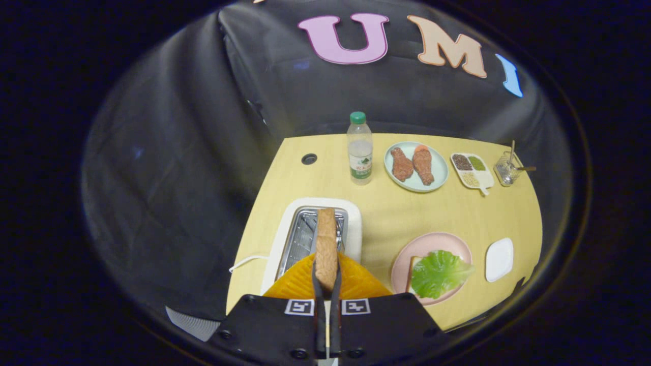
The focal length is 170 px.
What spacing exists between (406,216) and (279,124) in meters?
0.697

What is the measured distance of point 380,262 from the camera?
0.332 m

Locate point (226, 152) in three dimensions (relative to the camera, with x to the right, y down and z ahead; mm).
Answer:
(-415, -168, 558)

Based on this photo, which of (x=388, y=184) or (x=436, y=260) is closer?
(x=436, y=260)

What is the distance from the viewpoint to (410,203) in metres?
0.413

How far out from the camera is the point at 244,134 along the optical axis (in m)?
0.616

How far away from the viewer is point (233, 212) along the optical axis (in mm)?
621

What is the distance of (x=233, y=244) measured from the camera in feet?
2.018

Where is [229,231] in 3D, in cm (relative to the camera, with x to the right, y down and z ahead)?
(-43.1, 20.3, 59.5)

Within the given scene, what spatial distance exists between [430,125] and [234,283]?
101.1cm

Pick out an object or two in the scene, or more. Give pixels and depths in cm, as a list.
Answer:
- toaster [310,234]: 26.9 cm

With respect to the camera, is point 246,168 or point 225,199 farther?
point 246,168

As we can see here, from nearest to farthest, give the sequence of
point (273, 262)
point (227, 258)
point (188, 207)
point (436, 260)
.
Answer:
1. point (273, 262)
2. point (436, 260)
3. point (188, 207)
4. point (227, 258)

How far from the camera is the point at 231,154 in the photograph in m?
0.580

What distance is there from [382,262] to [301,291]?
12.19 inches

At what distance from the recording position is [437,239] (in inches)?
12.35

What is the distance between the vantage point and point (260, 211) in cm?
47.9

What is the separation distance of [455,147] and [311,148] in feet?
1.940
